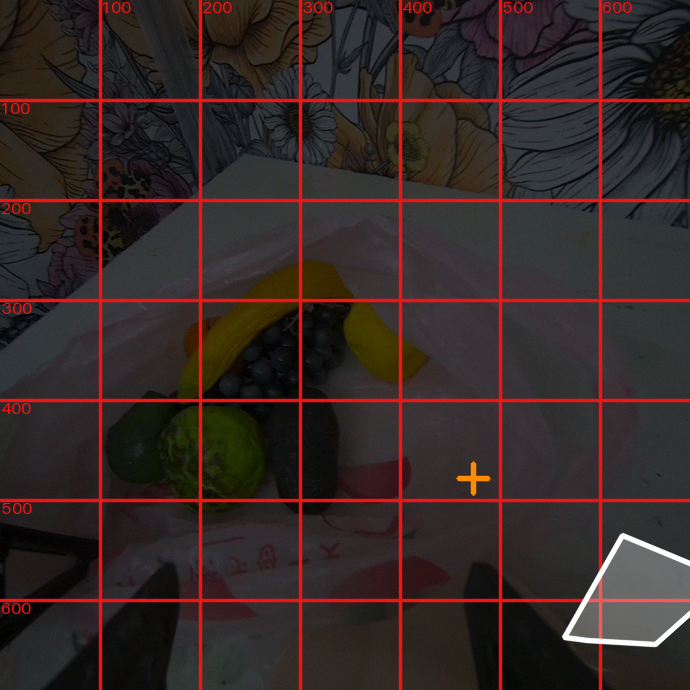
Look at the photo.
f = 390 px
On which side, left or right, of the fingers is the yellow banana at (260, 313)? left
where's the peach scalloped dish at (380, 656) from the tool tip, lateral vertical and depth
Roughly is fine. 26 mm right, 109 mm down, 42 mm forward
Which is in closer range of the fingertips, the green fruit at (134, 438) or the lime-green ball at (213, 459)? the lime-green ball
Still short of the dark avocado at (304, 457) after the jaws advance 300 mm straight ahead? no
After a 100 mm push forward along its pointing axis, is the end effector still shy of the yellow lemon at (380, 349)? yes
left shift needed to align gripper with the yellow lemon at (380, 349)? no
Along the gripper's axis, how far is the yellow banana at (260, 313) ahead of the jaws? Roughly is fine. approximately 224 mm
